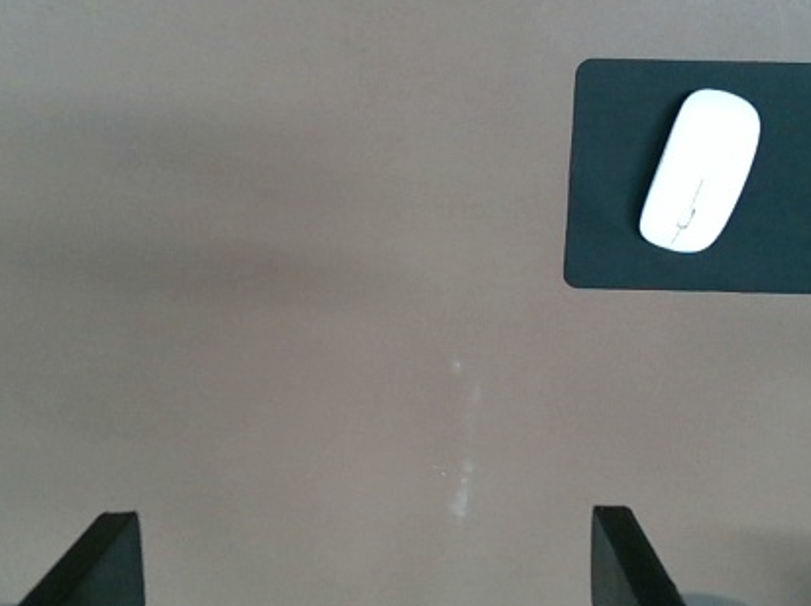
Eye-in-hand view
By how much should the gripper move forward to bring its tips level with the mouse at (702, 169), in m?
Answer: 0.348 m
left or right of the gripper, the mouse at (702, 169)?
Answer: Right
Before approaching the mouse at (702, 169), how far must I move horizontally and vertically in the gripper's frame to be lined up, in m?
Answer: Right by 0.198 m / up by 0.076 m
